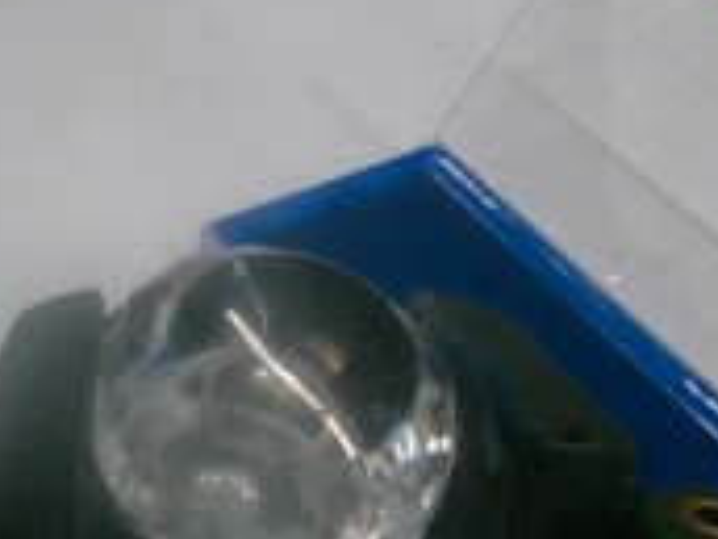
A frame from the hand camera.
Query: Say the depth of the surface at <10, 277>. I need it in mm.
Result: 238
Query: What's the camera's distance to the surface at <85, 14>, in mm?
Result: 332
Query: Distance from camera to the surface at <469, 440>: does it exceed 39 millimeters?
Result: Yes.
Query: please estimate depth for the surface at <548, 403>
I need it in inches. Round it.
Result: 3
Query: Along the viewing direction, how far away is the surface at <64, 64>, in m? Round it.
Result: 0.31
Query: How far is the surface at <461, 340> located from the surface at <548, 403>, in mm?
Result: 14
